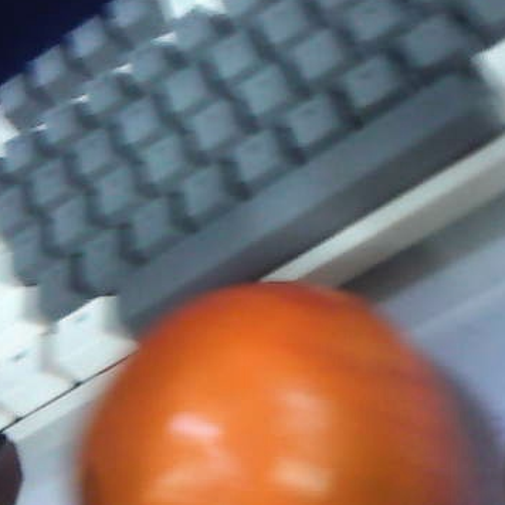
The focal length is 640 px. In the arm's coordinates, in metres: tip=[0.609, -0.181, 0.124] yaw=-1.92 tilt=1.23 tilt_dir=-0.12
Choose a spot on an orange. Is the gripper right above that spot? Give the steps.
Orange: at (281, 412)
Spot straight below the gripper: (299, 462)
Offset right in the picture ≈ -0.003 m
Offset up in the picture ≈ 0.008 m
Picture right, in the arm's axes = (cos(yaw), sin(yaw)) = (cos(-1.92), sin(-1.92)) = (-0.342, -0.940)
Picture up, in the arm's axes = (-sin(yaw), cos(yaw)) = (0.940, -0.342)
Move = offset right * picture right + offset up * picture up = -0.003 * (-0.342, -0.940) + 0.008 * (0.940, -0.342) = (0.009, 0.000) m
Target = tip + move = (0.609, -0.181) + (0.009, 0.000) = (0.618, -0.181) m
Distance to move = sqrt(0.009^2 + 0.000^2) = 0.009 m
Lined up (within 0.02 m)? 0.009 < 0.02, so yes
